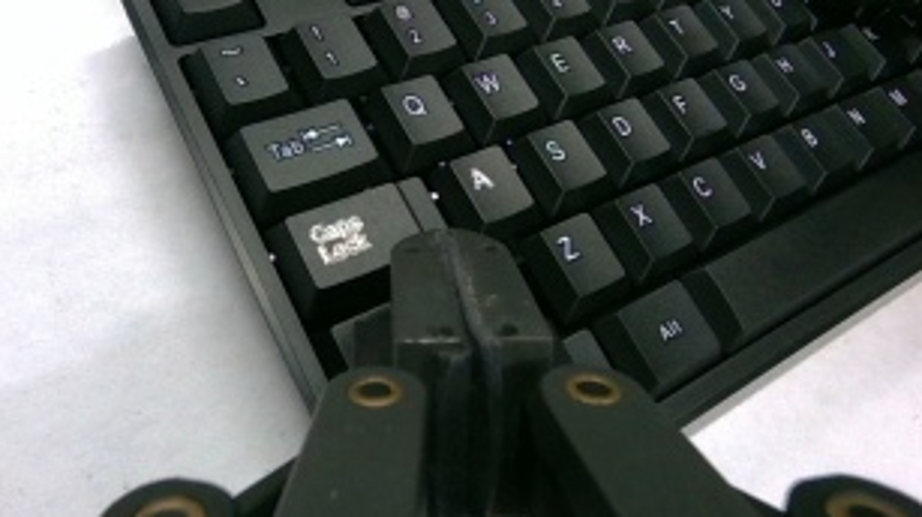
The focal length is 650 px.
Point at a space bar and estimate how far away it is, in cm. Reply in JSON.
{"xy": [800, 263], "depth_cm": 13.6}
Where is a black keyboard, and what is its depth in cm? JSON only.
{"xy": [542, 67], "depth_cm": 14.0}
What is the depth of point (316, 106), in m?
0.122
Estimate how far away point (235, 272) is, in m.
0.126
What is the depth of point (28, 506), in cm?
9.9
